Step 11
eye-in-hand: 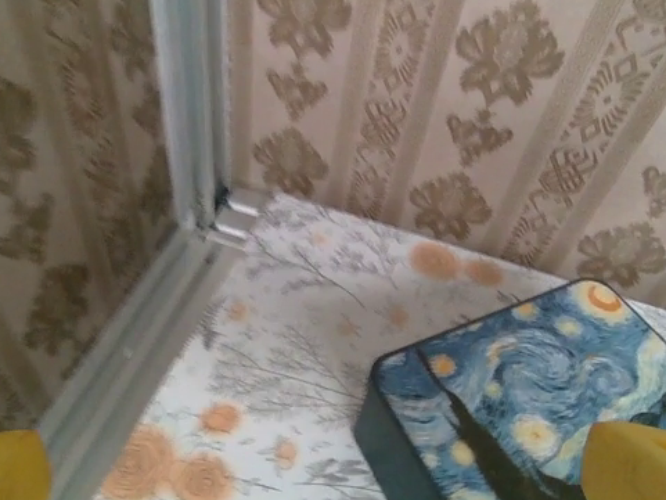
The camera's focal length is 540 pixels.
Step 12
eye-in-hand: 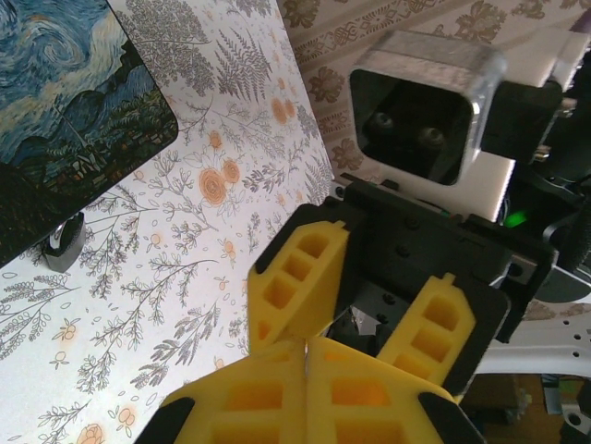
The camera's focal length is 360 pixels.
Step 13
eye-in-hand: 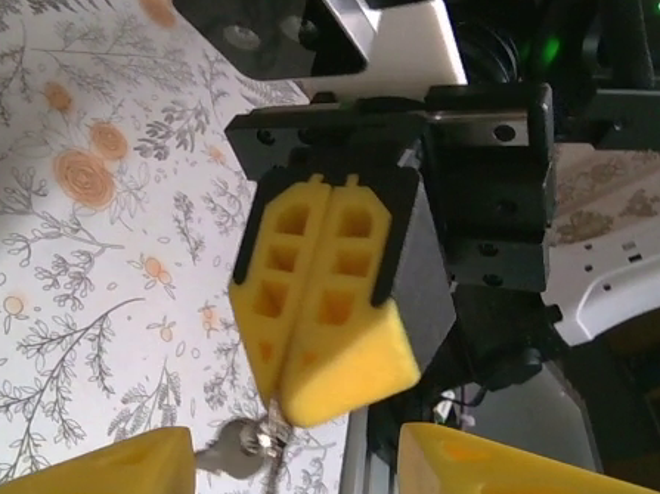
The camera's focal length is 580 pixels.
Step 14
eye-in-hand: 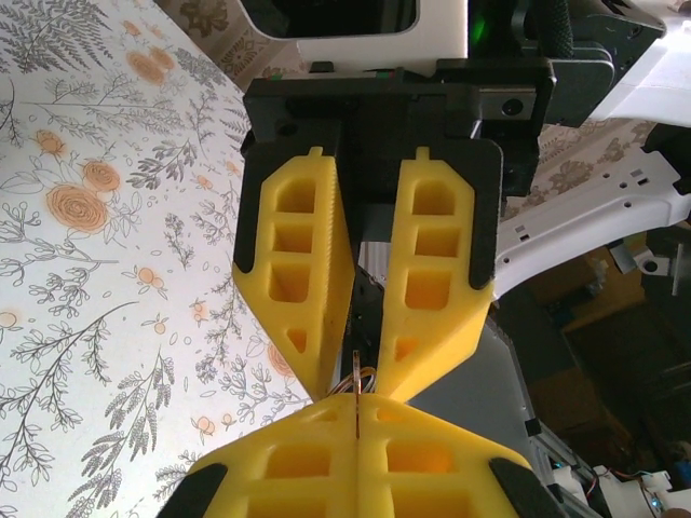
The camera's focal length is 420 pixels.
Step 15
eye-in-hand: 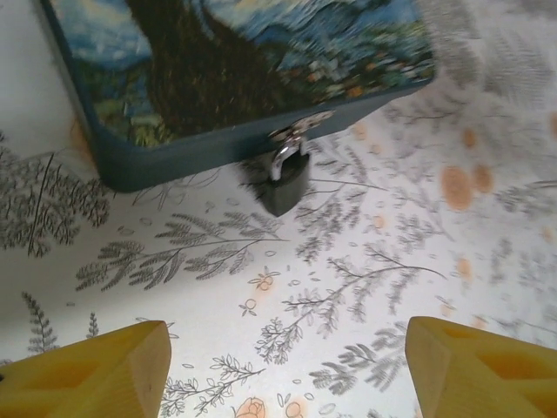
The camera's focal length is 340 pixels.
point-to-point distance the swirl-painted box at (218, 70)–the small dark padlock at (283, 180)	0.070 meters.
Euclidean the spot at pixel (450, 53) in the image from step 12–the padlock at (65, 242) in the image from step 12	0.215 meters.
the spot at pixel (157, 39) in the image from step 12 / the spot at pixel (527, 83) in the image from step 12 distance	0.345 meters.
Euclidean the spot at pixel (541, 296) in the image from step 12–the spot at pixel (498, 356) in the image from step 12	0.228 meters.
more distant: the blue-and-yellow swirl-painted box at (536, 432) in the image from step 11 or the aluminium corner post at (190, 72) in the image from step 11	The aluminium corner post.
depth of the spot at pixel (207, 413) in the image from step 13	0.323 meters.
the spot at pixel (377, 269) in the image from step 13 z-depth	0.147 meters.
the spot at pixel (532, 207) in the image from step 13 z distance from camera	0.174 meters.
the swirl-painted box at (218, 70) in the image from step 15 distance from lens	0.120 meters.
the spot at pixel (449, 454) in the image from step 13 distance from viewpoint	0.080 meters.
